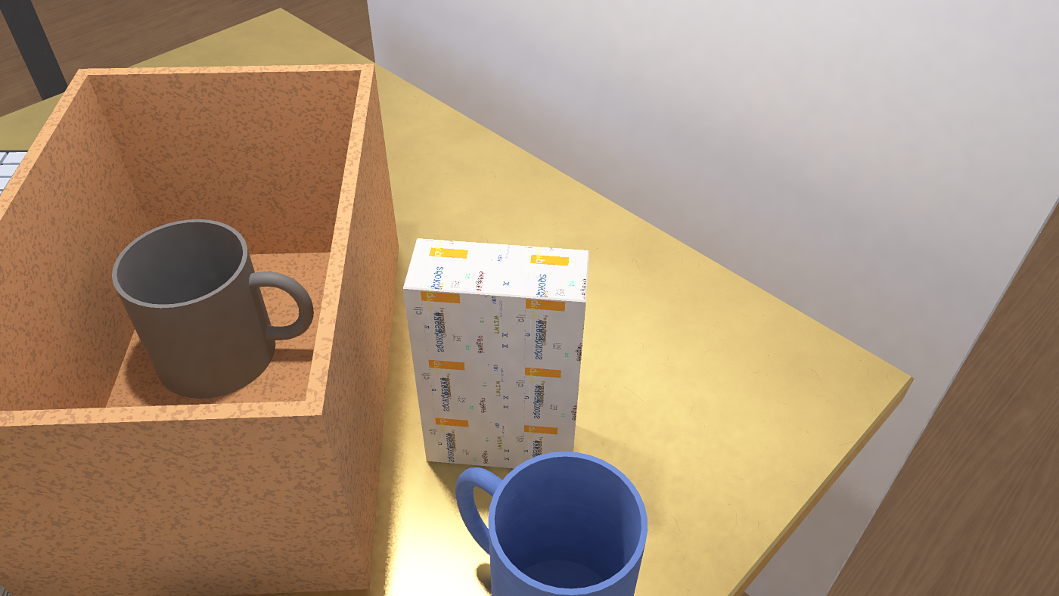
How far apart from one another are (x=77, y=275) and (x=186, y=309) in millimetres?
85

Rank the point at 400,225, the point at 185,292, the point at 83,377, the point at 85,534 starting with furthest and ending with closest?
the point at 400,225, the point at 185,292, the point at 83,377, the point at 85,534

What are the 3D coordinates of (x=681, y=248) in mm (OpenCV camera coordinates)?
(128, -42, 705)

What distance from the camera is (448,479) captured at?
545 mm

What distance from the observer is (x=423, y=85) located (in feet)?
3.63

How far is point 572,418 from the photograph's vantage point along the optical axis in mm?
506

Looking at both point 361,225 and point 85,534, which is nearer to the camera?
point 85,534

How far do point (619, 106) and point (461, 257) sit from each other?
46.7 cm

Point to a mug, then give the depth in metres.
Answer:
[210, 325], 0.541 metres

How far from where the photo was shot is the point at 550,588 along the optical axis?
375 millimetres

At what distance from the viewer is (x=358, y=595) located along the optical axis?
1.606 ft

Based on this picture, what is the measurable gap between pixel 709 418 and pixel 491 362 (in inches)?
7.35

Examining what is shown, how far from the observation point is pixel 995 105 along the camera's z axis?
600 mm

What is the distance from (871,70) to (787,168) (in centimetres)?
12.5

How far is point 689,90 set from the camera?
31.15 inches

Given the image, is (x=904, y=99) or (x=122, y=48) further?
(x=122, y=48)

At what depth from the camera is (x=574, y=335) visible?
453mm

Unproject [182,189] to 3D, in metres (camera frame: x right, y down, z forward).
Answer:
(-0.264, -0.083, 0.638)
